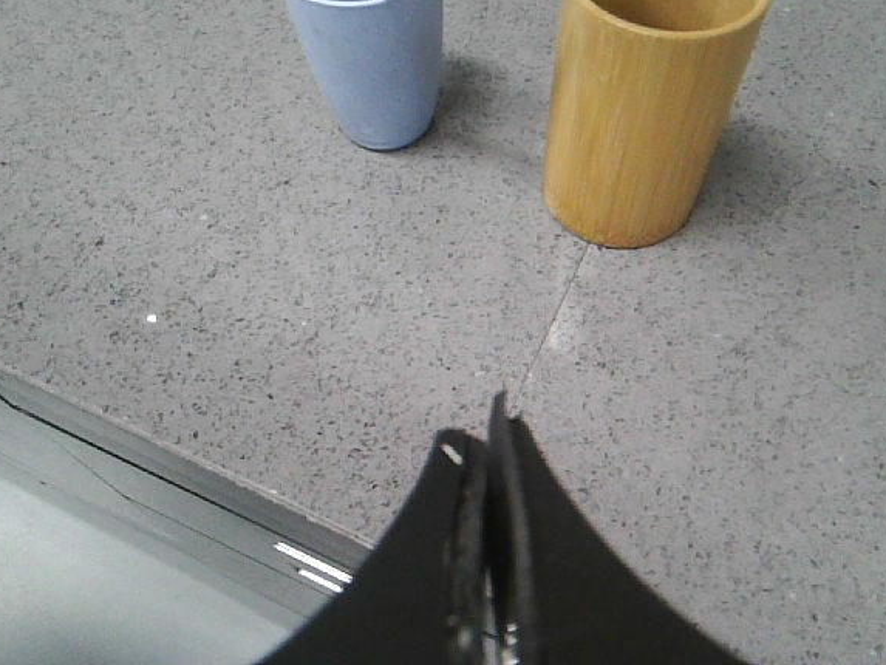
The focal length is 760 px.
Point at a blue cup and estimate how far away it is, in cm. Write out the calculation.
Pixel: (373, 50)
Opposite edges: (299, 36), (441, 36)
Span in pixels = 441 − 299 = 142 px
True span ≈ 6.9 cm
Distance from the camera = focal length × true span / span in pixels = 760 × 6.9 / 142 = 36.9 cm
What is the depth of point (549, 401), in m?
0.34
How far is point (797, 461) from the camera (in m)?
0.32
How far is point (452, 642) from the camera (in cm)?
6.4
